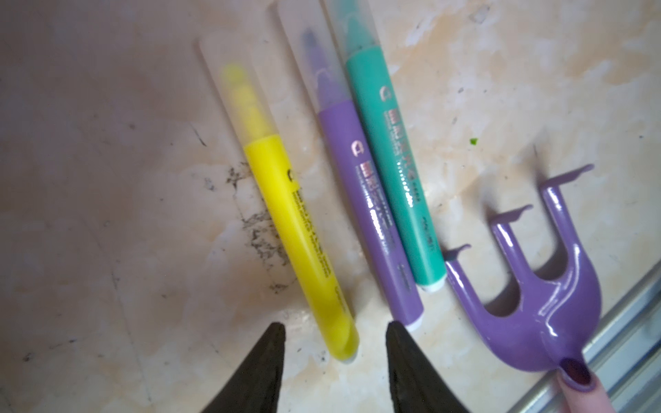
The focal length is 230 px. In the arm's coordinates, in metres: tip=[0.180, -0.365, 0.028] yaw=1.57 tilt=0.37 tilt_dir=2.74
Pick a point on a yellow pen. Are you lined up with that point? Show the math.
Yellow pen: pixel (228, 62)
Where the gripper would land: (332, 328)
Error right in the image ≈ -0.039 m
Error up in the image ≈ 0.102 m
Image right, in the arm's axes = (cos(yaw), sin(yaw)) = (cos(1.57), sin(1.57)) = (0.001, 1.000)
Image up, in the arm's axes = (-sin(yaw), cos(yaw)) = (-1.000, 0.001)
Move = error right × image right + error up × image up = -0.039 × (0.001, 1.000) + 0.102 × (-1.000, 0.001) = (-0.102, -0.039) m
Goal = tip + move = (0.180, -0.365) + (-0.102, -0.039) = (0.078, -0.404) m
Length of the move = √((-0.102)² + (-0.039)²) = 0.109 m
Lined up (within 0.02 m)? 0.109 ≥ 0.02, so no
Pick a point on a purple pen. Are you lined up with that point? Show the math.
Purple pen: pixel (352, 141)
Where the gripper would land: (332, 328)
Error right in the image ≈ 0.008 m
Error up in the image ≈ 0.073 m
Image right, in the arm's axes = (cos(yaw), sin(yaw)) = (cos(1.57), sin(1.57)) = (0.001, 1.000)
Image up, in the arm's axes = (-sin(yaw), cos(yaw)) = (-1.000, 0.001)
Move = error right × image right + error up × image up = 0.008 × (0.001, 1.000) + 0.073 × (-1.000, 0.001) = (-0.073, 0.008) m
Goal = tip + move = (0.180, -0.365) + (-0.073, 0.008) = (0.107, -0.357) m
Length of the move = √((-0.073)² + 0.008²) = 0.073 m
Lined up (within 0.02 m)? 0.073 ≥ 0.02, so no
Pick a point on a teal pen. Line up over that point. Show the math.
Teal pen: pixel (361, 76)
Where the gripper would land: (332, 328)
Error right in the image ≈ 0.011 m
Error up in the image ≈ 0.096 m
Image right, in the arm's axes = (cos(yaw), sin(yaw)) = (cos(1.57), sin(1.57)) = (0.001, 1.000)
Image up, in the arm's axes = (-sin(yaw), cos(yaw)) = (-1.000, 0.001)
Move = error right × image right + error up × image up = 0.011 × (0.001, 1.000) + 0.096 × (-1.000, 0.001) = (-0.096, 0.011) m
Goal = tip + move = (0.180, -0.365) + (-0.096, 0.011) = (0.084, -0.354) m
Length of the move = √((-0.096)² + 0.011²) = 0.097 m
Lined up already (within 0.02 m)? 0.097 ≥ 0.02, so no
